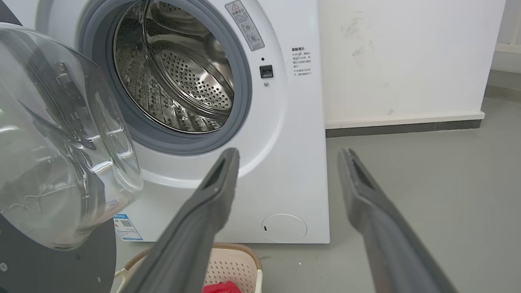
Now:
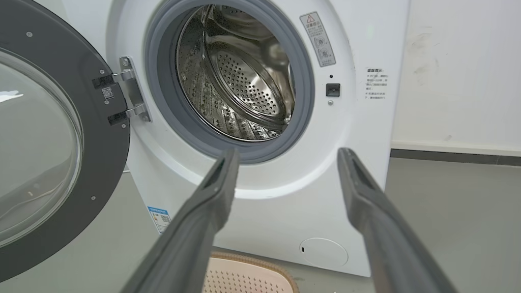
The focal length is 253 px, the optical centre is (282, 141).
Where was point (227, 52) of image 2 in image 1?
[171, 51]
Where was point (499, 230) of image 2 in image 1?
[439, 186]
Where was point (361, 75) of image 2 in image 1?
[287, 55]
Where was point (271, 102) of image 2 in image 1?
[223, 96]
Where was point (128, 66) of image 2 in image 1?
[64, 70]
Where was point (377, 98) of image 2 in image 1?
[304, 74]
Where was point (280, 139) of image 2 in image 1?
[226, 125]
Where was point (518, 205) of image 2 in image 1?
[454, 163]
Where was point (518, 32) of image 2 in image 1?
[437, 10]
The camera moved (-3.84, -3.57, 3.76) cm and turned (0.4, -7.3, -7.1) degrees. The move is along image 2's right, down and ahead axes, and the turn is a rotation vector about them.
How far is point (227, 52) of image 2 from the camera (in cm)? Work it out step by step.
Same point in image 1: (171, 51)
Lens distortion: small
Without the rotation = (171, 51) rotated by (-0.4, 7.3, 7.1) degrees = (219, 46)
Parallax in x = 219 − 227 = -8 px, too small to triangulate
Depth by eye ≈ 81.9 cm
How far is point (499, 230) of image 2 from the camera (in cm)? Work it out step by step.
Same point in image 1: (439, 186)
Lens distortion: too large to triangulate
Depth by eye ≈ 70.3 cm
